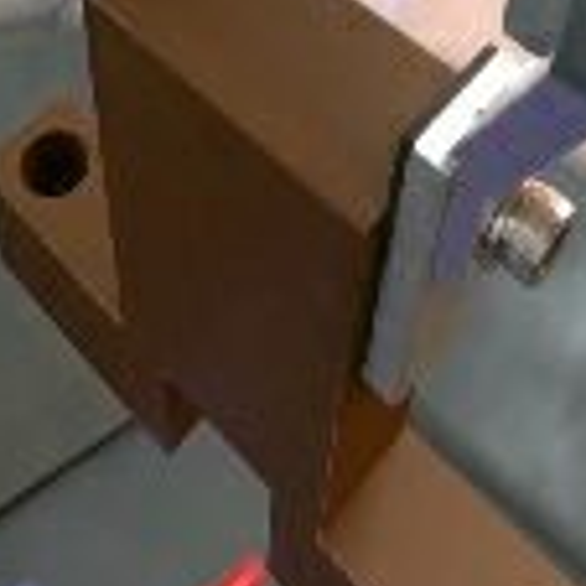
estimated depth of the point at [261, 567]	0.493 m
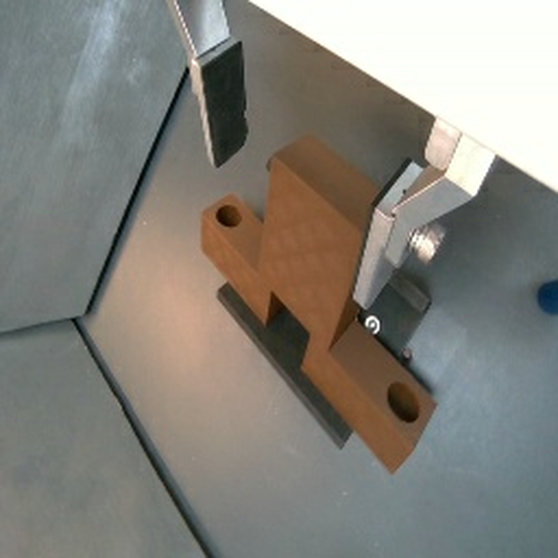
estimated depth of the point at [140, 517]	0.293 m
